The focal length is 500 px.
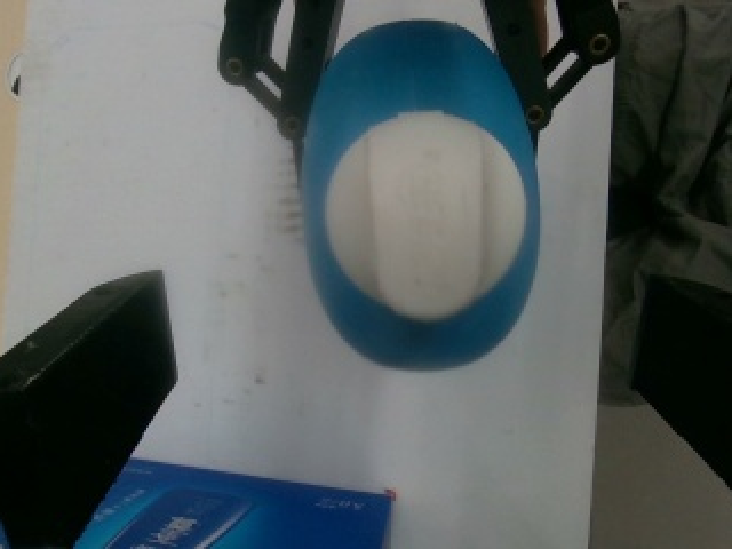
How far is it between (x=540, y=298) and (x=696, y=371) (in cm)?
30.3

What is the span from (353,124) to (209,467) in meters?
0.377

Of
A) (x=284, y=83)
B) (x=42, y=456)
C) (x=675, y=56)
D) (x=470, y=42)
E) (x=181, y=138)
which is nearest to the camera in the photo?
(x=42, y=456)

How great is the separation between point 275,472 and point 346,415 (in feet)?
0.244

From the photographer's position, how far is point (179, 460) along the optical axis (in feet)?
1.324

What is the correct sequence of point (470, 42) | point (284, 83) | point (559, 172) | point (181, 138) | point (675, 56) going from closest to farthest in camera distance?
point (470, 42) < point (284, 83) < point (559, 172) < point (181, 138) < point (675, 56)

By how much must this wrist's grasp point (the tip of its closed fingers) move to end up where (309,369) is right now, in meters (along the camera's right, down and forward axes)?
(-0.051, 0.068, 0.279)

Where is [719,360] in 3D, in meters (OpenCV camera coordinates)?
(0.053, 0.013, 0.075)

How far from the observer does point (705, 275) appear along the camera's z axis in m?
0.434

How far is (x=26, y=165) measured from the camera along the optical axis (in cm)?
43.4

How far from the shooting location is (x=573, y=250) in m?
0.372

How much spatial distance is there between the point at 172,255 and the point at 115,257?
0.053 meters

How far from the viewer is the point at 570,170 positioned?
37.5cm

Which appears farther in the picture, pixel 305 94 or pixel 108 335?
pixel 305 94

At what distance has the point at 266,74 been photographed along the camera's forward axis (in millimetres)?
144

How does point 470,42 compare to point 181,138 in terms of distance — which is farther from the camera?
point 181,138

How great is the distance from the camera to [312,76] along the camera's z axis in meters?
0.138

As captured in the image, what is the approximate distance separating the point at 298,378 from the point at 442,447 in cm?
12.3

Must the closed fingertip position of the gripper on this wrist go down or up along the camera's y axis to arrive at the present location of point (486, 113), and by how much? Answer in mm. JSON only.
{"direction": "up", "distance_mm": 39}

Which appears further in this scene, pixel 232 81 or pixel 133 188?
pixel 133 188

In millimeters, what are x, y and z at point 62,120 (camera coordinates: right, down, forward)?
(-270, -137, 430)

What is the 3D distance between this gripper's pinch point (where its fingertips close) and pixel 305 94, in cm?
6.9

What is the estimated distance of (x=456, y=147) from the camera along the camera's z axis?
0.082m

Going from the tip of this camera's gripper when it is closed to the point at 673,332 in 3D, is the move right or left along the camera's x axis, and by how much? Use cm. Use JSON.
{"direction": "right", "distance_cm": 4.5}

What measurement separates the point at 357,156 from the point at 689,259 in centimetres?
45.5

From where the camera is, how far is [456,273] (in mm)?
85

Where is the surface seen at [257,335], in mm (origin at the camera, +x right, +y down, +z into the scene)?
(-88, 49, 400)
